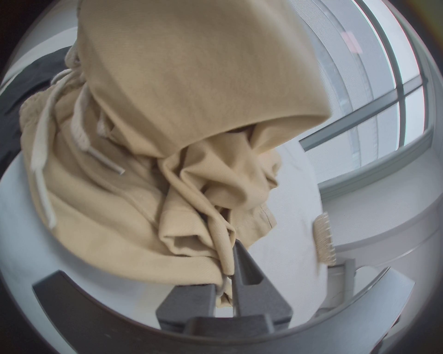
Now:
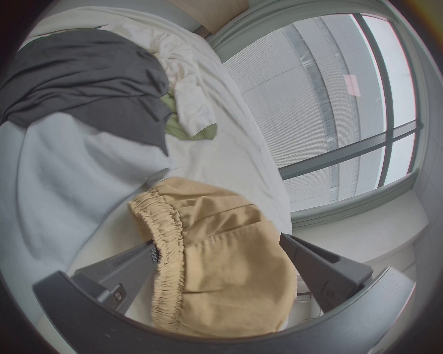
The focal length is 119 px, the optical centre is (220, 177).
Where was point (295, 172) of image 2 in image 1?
[315, 142]
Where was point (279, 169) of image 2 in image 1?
[299, 142]
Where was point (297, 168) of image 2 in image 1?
[316, 137]
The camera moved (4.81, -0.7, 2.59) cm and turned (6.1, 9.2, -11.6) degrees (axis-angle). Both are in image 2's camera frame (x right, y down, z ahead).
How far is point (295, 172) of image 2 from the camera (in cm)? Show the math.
In image 1: (315, 142)
Lens distortion: too large to triangulate
Depth by eye ~ 124.4 cm
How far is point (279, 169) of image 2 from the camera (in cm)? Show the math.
In image 1: (299, 142)
Lens distortion: too large to triangulate
Depth by eye ~ 141.0 cm
